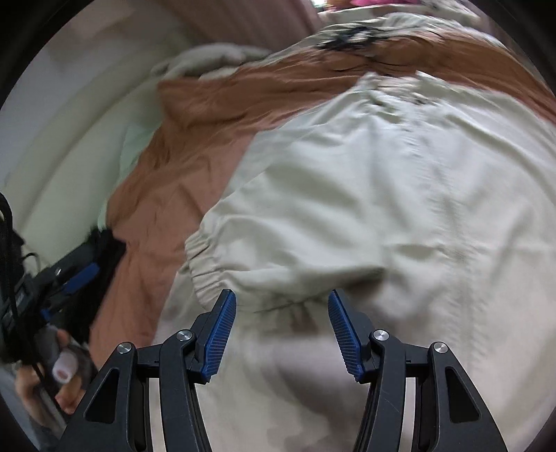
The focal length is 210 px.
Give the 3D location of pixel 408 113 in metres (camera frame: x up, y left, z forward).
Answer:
(0.208, -0.210, 0.263)

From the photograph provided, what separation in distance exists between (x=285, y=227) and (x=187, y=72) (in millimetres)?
921

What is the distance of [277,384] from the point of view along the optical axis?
0.147m

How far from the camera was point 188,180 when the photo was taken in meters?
0.491

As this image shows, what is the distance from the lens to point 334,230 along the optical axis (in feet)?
0.721

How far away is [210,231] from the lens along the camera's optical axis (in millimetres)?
290

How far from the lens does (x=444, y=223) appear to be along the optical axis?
163 millimetres

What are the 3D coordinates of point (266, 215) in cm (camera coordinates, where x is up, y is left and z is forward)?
(3.1, 1.8, 27.2)

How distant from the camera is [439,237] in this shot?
16.0cm

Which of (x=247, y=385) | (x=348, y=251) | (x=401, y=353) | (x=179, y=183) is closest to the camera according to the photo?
(x=401, y=353)

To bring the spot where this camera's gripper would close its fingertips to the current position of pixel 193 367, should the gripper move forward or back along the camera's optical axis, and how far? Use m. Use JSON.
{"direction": "back", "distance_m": 0.067}

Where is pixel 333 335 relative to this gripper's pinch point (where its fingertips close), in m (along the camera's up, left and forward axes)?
(-0.042, -0.042, 0.031)

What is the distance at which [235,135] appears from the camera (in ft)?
1.660

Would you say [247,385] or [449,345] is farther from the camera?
[247,385]

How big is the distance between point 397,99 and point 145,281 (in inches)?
22.73

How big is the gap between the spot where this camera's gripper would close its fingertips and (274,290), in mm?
79

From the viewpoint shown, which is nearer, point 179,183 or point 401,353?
point 401,353

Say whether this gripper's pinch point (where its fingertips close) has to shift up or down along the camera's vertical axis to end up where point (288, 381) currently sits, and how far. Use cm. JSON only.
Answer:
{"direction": "down", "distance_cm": 7.7}

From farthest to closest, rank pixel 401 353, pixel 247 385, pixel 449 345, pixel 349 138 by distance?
pixel 349 138 → pixel 247 385 → pixel 449 345 → pixel 401 353

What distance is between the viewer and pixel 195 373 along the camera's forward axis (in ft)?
0.200

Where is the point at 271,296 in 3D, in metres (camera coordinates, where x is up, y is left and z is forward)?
(-0.055, 0.009, 0.205)

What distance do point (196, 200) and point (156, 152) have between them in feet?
1.851

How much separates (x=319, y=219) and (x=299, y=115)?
292 millimetres

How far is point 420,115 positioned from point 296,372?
39.0 cm

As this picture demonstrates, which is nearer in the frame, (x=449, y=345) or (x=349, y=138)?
(x=449, y=345)

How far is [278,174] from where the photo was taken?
31.2 cm

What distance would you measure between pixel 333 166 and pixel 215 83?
72.9 cm
